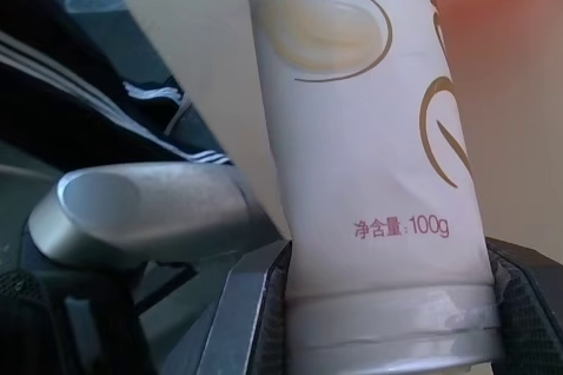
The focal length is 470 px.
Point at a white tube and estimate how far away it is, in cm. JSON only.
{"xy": [391, 300], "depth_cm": 7.5}
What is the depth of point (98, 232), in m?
0.343
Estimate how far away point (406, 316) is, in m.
0.073
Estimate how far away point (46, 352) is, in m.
0.270
